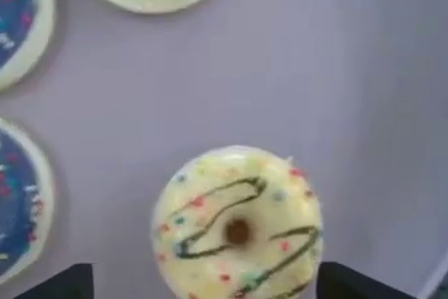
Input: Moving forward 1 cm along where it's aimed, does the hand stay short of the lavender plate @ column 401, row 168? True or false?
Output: true
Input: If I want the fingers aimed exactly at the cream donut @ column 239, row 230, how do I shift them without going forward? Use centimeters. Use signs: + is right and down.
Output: [0.8, -1.2]
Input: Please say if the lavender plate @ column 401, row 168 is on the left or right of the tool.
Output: right
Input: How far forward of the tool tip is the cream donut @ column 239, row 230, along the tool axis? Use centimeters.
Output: 0.8
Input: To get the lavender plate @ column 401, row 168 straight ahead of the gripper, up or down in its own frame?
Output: up
